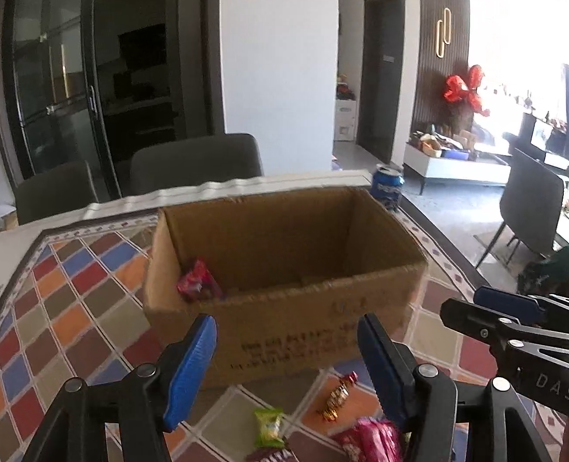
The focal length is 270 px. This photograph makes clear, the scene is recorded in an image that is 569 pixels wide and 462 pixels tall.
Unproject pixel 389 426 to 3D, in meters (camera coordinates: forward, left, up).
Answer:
(0.195, -0.103, -0.188)

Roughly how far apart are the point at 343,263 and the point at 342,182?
364 mm

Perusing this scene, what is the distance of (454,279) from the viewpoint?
38.8 cm

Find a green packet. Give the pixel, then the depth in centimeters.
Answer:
(269, 424), 21.0 centimeters

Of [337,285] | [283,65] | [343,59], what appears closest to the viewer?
[337,285]

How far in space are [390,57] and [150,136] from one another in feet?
9.86

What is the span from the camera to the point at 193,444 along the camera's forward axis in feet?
0.65

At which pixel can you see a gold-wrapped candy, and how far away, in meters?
(338, 396), 0.231 meters

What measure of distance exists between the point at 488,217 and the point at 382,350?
2.64 m

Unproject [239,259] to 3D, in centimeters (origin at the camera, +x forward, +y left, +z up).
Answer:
(33.6, 5.8, -3.6)

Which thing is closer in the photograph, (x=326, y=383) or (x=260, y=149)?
(x=326, y=383)

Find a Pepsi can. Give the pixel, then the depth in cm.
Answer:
[387, 182], 46.5 cm

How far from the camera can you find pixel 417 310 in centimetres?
34.0

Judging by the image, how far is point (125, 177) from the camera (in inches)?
100.51

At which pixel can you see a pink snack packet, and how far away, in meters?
[198,286], 0.298 meters

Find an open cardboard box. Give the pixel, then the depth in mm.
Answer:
(290, 337), 213 mm

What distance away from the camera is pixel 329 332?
0.22 meters

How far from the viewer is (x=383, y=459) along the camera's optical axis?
6.32 inches

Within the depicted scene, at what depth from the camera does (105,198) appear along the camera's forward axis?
144.1 centimetres

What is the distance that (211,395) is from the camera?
247 millimetres

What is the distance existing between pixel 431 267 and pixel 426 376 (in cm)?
40.7

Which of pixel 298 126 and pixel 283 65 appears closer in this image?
pixel 283 65
